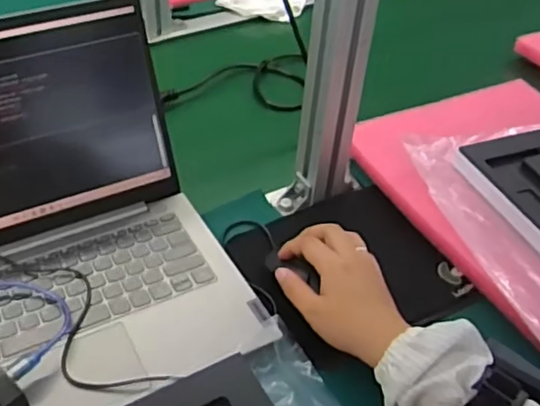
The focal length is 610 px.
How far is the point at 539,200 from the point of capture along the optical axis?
0.643m

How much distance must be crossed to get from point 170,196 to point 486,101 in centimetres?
41.7

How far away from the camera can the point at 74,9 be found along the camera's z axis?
56.5 cm

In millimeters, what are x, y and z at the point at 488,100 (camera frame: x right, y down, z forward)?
(273, -128, 788)

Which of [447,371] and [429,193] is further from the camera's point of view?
[429,193]

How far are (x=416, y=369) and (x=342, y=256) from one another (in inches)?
4.45

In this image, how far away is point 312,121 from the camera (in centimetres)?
61.3

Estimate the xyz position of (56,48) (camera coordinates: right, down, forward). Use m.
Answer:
(-0.200, -0.144, 0.567)

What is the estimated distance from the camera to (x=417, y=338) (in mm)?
473

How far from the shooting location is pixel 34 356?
0.471m

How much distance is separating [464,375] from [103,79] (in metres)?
0.419

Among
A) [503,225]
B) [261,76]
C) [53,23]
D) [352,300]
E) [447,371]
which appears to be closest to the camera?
[447,371]

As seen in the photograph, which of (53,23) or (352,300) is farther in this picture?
(53,23)

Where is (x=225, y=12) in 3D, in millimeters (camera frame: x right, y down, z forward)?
(-75, -318, 1034)

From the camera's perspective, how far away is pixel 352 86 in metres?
0.586

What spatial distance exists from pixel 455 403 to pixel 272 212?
0.956 ft

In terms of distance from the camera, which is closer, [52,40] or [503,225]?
[52,40]

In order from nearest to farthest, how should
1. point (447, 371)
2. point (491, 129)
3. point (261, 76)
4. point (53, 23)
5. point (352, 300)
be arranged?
point (447, 371) → point (352, 300) → point (53, 23) → point (491, 129) → point (261, 76)

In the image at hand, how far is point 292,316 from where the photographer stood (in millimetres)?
540

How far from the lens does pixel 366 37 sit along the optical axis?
553mm

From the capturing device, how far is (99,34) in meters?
0.584

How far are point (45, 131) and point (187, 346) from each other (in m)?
0.249

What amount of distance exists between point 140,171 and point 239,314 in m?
0.199
